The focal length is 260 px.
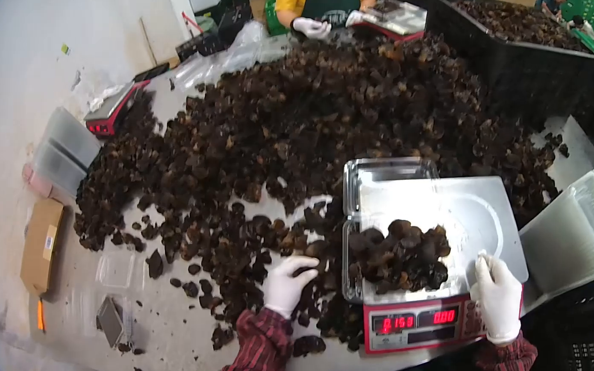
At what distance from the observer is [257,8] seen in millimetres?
2396

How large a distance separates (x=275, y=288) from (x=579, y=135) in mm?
1081

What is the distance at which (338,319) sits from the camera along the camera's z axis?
1.435 ft

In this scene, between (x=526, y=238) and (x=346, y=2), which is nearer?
(x=526, y=238)

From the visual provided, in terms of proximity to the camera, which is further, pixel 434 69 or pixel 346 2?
pixel 346 2

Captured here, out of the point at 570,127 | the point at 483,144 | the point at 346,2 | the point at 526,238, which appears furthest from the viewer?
the point at 346,2

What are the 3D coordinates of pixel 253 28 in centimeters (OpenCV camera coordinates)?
(-51.8, -156.9, 230.3)

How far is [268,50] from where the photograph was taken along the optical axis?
1001mm

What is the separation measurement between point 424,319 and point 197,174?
604 millimetres

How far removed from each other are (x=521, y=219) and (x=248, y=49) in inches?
45.47

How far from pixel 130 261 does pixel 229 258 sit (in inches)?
13.41

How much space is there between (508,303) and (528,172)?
43.9 centimetres

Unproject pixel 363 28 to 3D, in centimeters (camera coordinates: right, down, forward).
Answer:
(24.5, -64.9, 91.1)

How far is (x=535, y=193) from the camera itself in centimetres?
42.9

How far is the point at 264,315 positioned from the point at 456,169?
479 mm

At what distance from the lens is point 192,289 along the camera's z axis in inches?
21.06

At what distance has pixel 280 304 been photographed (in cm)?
39.8

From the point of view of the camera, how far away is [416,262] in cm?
34.7

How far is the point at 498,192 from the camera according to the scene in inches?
15.67

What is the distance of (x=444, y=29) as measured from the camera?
58.8cm

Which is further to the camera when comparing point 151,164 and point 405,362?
point 151,164

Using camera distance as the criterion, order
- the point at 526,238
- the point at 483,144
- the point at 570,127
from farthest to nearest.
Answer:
the point at 570,127, the point at 483,144, the point at 526,238

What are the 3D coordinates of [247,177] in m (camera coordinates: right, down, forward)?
(-0.125, -0.019, 0.651)
